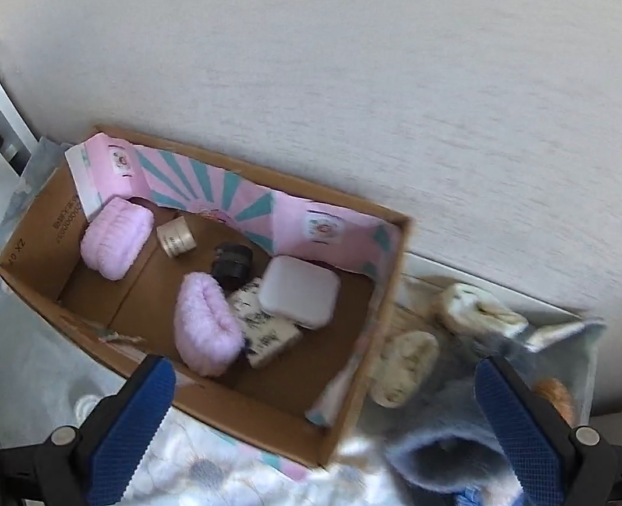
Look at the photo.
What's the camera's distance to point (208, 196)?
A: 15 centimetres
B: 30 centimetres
B
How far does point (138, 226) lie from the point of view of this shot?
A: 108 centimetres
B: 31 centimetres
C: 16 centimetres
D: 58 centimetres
B
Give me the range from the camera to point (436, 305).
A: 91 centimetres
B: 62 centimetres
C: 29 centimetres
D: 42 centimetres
C
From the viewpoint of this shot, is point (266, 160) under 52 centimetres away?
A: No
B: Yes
B
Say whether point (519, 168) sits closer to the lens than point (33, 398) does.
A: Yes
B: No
A
